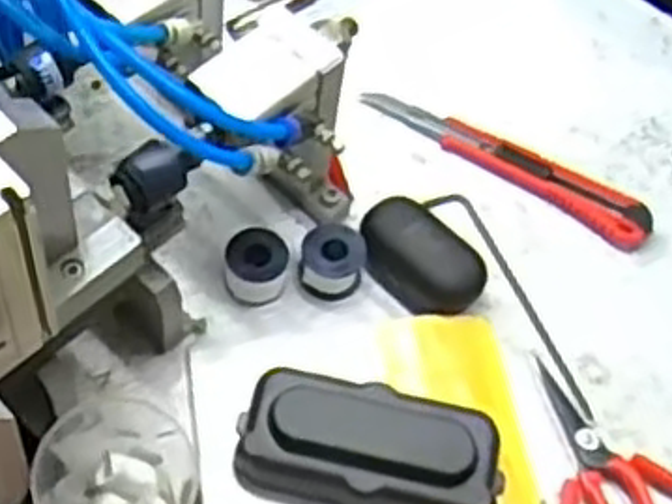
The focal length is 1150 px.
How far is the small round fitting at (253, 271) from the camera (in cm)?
54.1
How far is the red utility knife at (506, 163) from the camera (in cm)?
58.8
